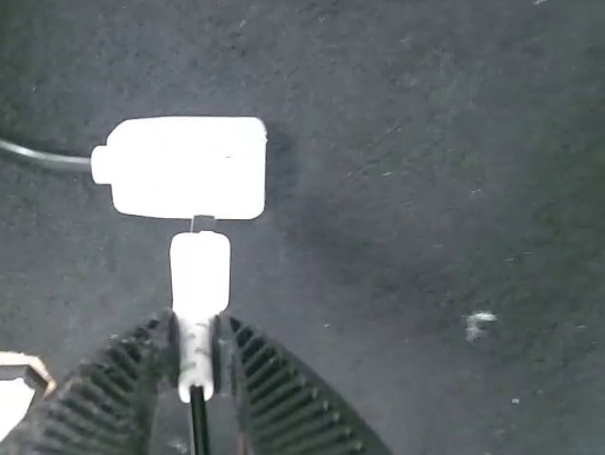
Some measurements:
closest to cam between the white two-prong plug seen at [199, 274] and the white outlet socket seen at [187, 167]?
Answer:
white two-prong plug
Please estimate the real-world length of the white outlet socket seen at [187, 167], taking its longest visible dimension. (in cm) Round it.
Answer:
6
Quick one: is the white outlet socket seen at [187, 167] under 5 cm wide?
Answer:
Yes.
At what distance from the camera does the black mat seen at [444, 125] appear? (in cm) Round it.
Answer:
17
